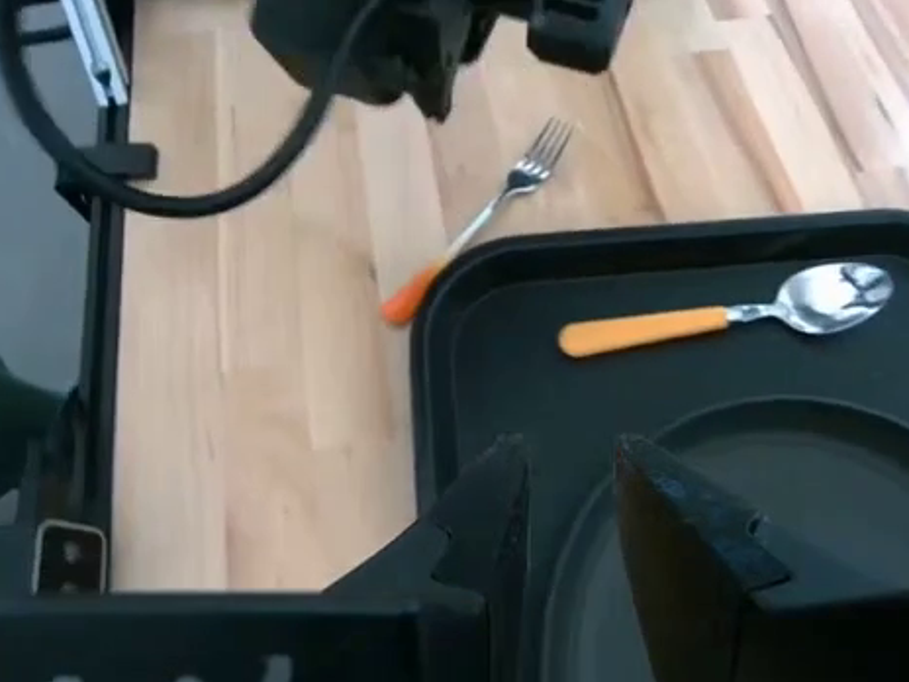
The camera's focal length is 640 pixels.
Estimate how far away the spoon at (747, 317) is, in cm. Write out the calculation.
Physical size: about 18.7 cm
Opposite edges: (583, 356), (892, 284)
Size in the image = sqrt((892 - 583)^2 + (356 - 284)^2) = 317 px
Depth = focal length * physical size / size in the image = 640 * 18.7 / 317 = 37.8 cm
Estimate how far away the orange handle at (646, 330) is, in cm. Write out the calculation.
Physical size: about 9.9 cm
Opposite edges: (558, 342), (726, 321)
Size in the image = sqrt((726 - 558)^2 + (342 - 321)^2) = 169 px
Depth = focal length * physical size / size in the image = 640 * 9.9 / 169 = 37.5 cm
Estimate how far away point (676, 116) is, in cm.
44.4
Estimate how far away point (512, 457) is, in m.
0.094
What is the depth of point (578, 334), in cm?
36.6
